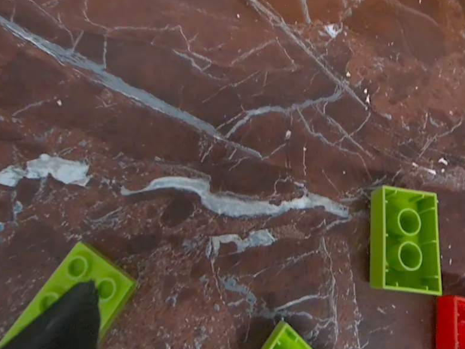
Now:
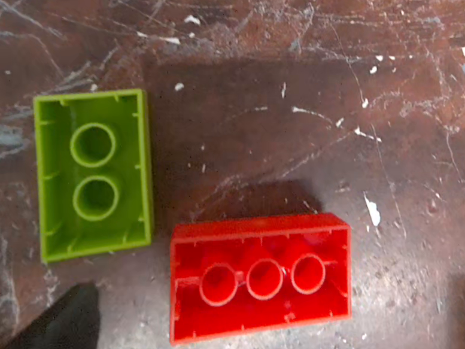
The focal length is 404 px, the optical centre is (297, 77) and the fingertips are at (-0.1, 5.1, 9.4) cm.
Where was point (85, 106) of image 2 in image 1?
[405, 197]
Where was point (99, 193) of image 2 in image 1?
[409, 253]
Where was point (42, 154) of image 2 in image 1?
[385, 219]
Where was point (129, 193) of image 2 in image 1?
[428, 258]
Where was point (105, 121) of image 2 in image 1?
[415, 209]
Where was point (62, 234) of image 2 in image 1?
[392, 274]
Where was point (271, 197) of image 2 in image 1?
out of view
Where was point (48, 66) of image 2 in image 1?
[364, 173]
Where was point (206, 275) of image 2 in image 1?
out of view
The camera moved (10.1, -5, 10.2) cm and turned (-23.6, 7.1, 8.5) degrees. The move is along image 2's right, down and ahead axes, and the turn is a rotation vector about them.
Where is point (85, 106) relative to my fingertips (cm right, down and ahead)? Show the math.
Match in image 1: (405, 197)
Lens distortion: small
Without the rotation = (405, 197) rotated by (23.6, -7.1, -8.5) degrees = (354, 14)
Shift in x = 354 - 85 = 269 px
Pixels from centre = 354 - 297 = 57 px
Depth = (focal length * move right - pixels from centre * move ahead) / shift = (404 * 10.1 - 57 * 10.2) / 269 = (4080.4 - 581.4) / 269 = 3499 / 269 = 13.0 cm
Right of the camera = (x - centre x) * depth / focal length = (85 - 297) * 13.0 / 404 = -6.8 cm
Down from the camera = (y - centre y) * depth / focal length = (106 - 77) * 13.0 / 404 = 0.9 cm
From the fingertips = (right, down, depth) - fingertips = (-6.8, 0.9, 13.0) - (-0.1, 5.1, 9.4) = (-6.7, -4.2, 3.6) cm
Between the fingers? no
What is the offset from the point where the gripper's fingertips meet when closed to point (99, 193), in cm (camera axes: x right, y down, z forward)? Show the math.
Match in image 1: (409, 253)
Lens distortion: small
Without the rotation = (409, 253) rotated by (23.6, -7.1, -8.5) degrees = (360, 62)
Shift in x = 360 - 99 = 261 px
Pixels from centre = 360 - 297 = 63 px
Depth = (focal length * move right - pixels from centre * move ahead) / shift = (404 * 10.1 - 63 * 10.2) / 261 = (4080.4 - 642.6) / 261 = 3437.8 / 261 = 13.2 cm
Right of the camera ~ -6.5 cm
Down from the camera ~ 3.5 cm
From the fingertips = (right, down, depth) - fingertips = (-6.5, 3.5, 13.2) - (-0.1, 5.1, 9.4) = (-6.4, -1.6, 3.8) cm
Between the fingers? no
